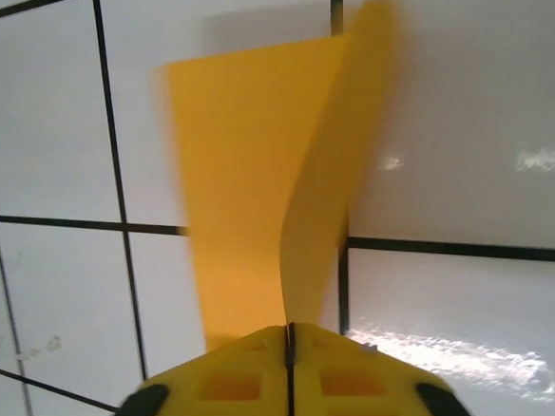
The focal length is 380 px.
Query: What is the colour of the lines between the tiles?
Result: Black or very dark
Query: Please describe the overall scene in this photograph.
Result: A yellow gripper at the bottom of the view is positioned at the lower end of a folded, orange-yellow sheet that looks like paper. The sheet appears blurred towards its upper part, and behind it is a surface of glossy white tiles separated by dark lines. Bright light reflects off the tiles at the lower right.
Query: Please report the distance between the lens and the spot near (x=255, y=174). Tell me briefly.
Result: Its depth is about 11.7 cm.
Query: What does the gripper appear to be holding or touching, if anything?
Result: A folded orange-yellow sheet, apparently paper
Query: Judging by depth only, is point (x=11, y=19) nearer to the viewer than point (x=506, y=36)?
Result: No.
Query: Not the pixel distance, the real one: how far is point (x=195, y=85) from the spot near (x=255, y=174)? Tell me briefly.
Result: I'd say 3.3 cm.
